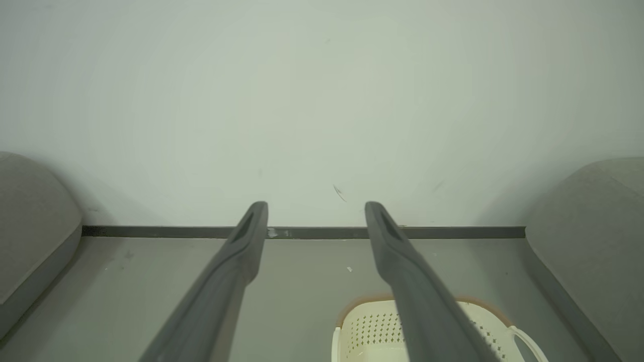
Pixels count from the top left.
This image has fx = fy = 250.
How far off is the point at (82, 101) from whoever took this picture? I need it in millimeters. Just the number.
548
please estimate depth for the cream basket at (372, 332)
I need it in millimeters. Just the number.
460
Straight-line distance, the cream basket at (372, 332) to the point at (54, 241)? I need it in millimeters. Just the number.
747
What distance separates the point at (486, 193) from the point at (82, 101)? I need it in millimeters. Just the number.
1023
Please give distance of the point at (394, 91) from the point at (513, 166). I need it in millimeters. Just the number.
365
